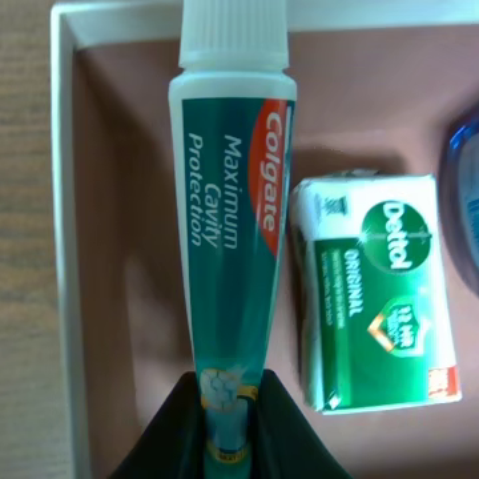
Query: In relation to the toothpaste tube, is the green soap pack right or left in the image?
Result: Right
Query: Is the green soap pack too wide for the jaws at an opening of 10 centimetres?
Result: No
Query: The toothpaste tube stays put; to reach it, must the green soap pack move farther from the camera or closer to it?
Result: Closer
